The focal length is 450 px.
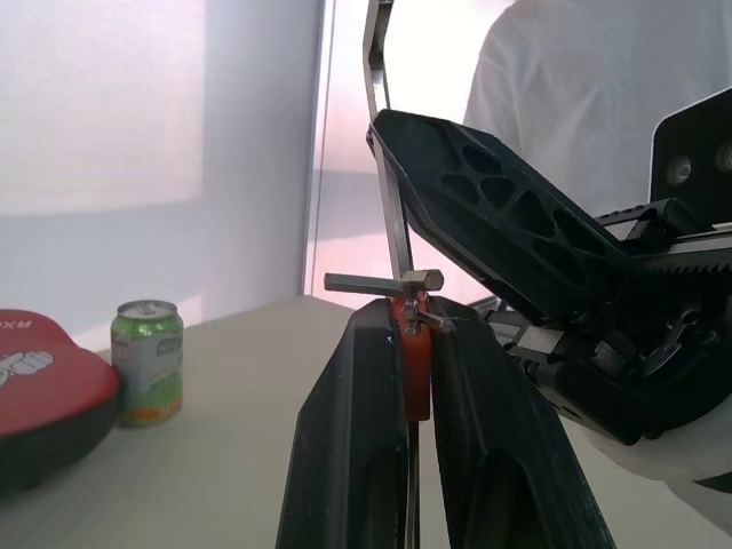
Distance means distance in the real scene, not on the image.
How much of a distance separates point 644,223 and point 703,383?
0.124 ft

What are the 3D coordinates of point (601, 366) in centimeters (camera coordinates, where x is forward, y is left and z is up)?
(10.0, -5.2, -2.0)

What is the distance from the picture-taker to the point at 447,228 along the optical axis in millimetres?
96

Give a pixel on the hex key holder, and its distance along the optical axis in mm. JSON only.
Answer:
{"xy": [412, 364], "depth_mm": 83}

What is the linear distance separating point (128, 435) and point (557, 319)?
0.45 m

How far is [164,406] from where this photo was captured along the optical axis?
17.95 inches

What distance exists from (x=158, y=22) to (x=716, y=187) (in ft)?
2.68

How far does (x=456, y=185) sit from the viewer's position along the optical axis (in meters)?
0.10

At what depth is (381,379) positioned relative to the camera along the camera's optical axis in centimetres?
6.8

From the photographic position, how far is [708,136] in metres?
0.12

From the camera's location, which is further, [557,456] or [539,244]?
[539,244]

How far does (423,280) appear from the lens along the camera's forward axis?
89 millimetres

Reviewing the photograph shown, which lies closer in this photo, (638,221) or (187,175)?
(638,221)

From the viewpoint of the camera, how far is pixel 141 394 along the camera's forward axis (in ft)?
1.44

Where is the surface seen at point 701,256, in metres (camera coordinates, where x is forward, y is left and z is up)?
(0.092, -0.069, 0.004)

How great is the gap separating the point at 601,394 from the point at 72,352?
46.8cm

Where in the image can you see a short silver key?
(382,280)

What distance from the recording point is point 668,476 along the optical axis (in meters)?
0.10

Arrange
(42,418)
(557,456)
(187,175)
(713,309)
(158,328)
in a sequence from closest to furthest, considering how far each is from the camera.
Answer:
(557,456), (713,309), (42,418), (158,328), (187,175)
